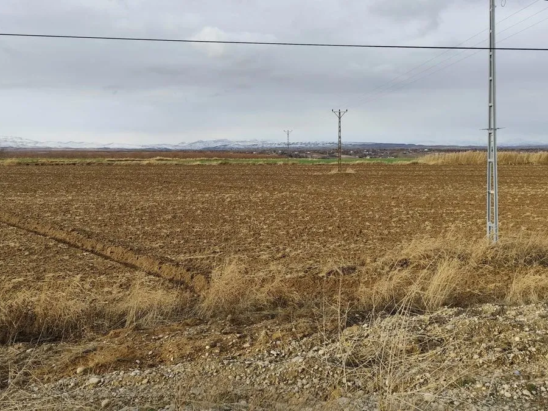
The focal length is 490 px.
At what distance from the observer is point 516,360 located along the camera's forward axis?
5173 millimetres

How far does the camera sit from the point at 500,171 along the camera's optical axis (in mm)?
46142

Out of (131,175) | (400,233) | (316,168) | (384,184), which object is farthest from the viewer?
(316,168)

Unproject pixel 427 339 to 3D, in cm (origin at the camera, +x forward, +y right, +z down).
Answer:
(564, 177, 155)

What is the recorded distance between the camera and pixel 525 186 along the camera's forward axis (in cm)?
3049

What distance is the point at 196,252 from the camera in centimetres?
1248

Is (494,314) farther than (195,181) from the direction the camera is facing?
No

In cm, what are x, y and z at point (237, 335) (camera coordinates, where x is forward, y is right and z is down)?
(610, -44, 160)

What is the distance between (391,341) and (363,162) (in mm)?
71150

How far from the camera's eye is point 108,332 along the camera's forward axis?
22.3 feet

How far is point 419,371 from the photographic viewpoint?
4.93 m

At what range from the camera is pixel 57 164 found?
230 feet

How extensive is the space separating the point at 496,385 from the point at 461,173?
43.7 m

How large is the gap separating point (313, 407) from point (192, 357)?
6.12 feet

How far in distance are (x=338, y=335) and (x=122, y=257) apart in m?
7.68

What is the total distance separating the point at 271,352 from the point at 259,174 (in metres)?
40.4

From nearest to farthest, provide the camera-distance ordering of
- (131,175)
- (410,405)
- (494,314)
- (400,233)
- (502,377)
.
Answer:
(410,405), (502,377), (494,314), (400,233), (131,175)

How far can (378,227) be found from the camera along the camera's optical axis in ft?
51.5

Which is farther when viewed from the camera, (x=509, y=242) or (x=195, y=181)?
(x=195, y=181)

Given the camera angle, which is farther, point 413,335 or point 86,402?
point 413,335

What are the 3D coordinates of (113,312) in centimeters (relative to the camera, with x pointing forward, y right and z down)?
(744, -239, 159)

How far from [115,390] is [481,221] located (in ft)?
48.6

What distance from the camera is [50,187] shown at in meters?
31.6
